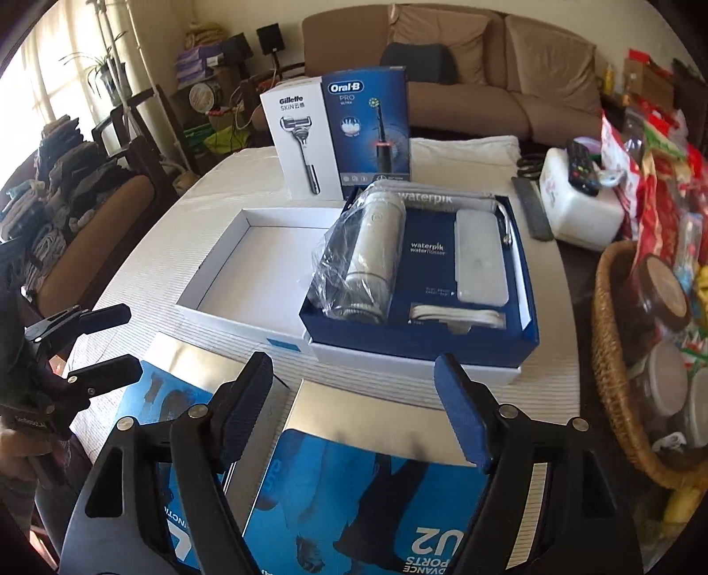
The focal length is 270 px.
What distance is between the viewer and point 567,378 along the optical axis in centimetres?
22.8

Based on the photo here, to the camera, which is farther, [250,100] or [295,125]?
[250,100]

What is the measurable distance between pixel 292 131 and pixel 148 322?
14.08 inches

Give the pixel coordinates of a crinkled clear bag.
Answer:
[367,257]

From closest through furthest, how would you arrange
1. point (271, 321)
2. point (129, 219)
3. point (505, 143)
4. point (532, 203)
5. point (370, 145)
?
point (271, 321)
point (370, 145)
point (532, 203)
point (505, 143)
point (129, 219)

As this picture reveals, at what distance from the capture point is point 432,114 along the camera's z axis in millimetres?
887

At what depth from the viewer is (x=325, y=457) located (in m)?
0.165

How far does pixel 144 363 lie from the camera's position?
216 mm

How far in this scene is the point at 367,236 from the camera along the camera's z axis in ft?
0.809

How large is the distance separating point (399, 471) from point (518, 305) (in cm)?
17.2

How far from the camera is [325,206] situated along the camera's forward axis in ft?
1.449

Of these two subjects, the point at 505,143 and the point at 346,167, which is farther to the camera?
the point at 505,143

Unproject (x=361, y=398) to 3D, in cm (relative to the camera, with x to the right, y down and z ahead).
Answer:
(0.7, 8.6, 19.6)

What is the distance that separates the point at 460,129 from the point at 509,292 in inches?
36.93

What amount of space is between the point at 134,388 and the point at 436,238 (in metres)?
0.355

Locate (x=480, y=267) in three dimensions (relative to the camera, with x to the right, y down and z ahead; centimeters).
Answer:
(12.3, -1.6, 24.2)

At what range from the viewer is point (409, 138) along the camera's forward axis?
33.5cm

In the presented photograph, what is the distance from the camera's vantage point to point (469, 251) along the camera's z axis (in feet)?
0.838
